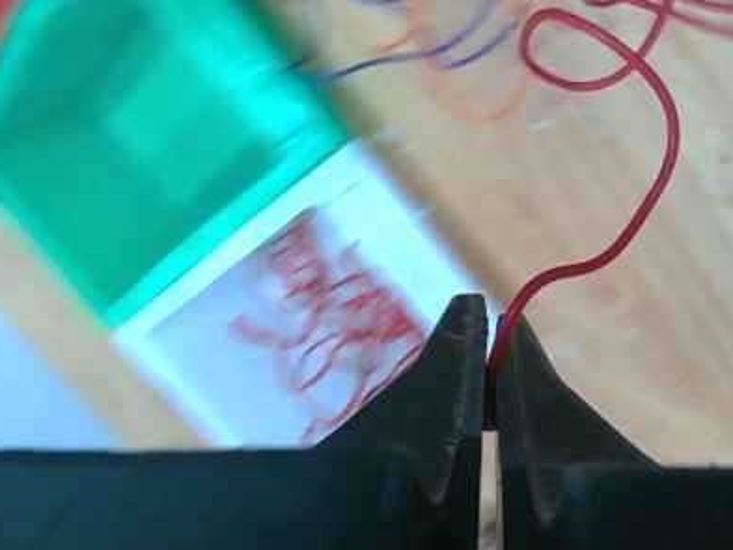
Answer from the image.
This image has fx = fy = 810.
Question: What's the distance to the point at (215, 92) from the camera position? Reply in plain English.
Answer: Looks like 41 cm.

Question: Where along the depth axis is the point at (525, 437), counting from the camera? Reply in plain English.
Answer: That's 8 cm.

Question: Between the point at (200, 142) and the point at (109, 403), what's closest to the camera? Reply in plain English.
Answer: The point at (200, 142), by the look of it.

Question: Depth to the point at (586, 301), please. Reply in plain English.
Answer: That's 36 cm.

Question: How far off is the point at (30, 101) from the point at (355, 161)? Reply in plain English.
Answer: ~17 cm

Question: Looking at this photo, what's the depth of the point at (355, 161)? Reply in plain English.
Answer: I'd estimate 34 cm.

Question: Need depth of the point at (30, 101) from the camera. Reply in plain English.
Answer: 41 cm or so.

Question: need distance the point at (215, 92) to the point at (586, 301)
Reply in plain English.
Answer: It comes to 21 cm.

